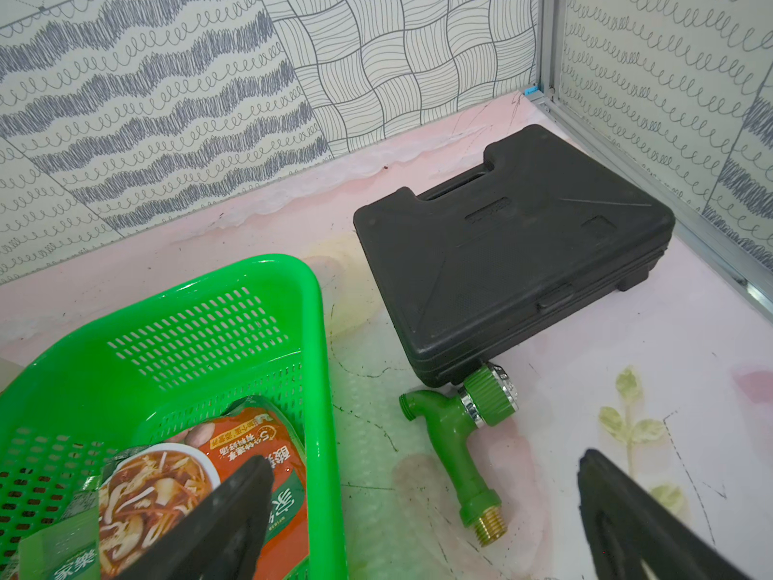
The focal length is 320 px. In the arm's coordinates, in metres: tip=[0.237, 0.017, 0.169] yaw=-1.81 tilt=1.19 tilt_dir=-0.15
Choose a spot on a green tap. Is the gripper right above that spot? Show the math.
Green tap: at (458, 442)
Where the gripper would land: (473, 530)
Gap right in the image ≈ -0.005 m
Gap up in the image ≈ 0.046 m
Image right, in the arm's axes = (cos(yaw), sin(yaw)) = (cos(-1.81), sin(-1.81)) = (-0.237, -0.972)
Image up, in the arm's axes = (-sin(yaw), cos(yaw)) = (0.972, -0.237)
Move = gap right × image right + gap up × image up = -0.005 × (-0.237, -0.972) + 0.046 × (0.972, -0.237) = (0.046, -0.006) m
Goal = tip + move = (0.237, 0.017) + (0.046, -0.006) = (0.283, 0.011) m
Length of the move = √(0.046² + (-0.006)²) = 0.046 m
Lined up (within 0.02 m)? 0.046 ≥ 0.02, so no
